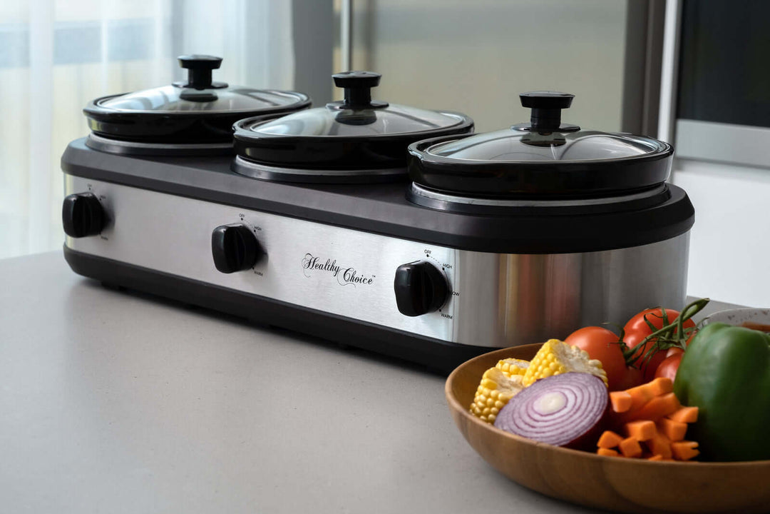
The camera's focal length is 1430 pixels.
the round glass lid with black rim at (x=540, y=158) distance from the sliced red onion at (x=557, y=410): 24.5 centimeters
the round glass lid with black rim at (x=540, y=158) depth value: 109.1 centimeters
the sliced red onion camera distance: 91.7 centimeters
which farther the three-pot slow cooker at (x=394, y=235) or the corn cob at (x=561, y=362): The three-pot slow cooker
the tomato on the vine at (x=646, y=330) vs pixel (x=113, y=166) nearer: The tomato on the vine at (x=646, y=330)
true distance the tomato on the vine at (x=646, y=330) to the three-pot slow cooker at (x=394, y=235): 21.2 centimeters
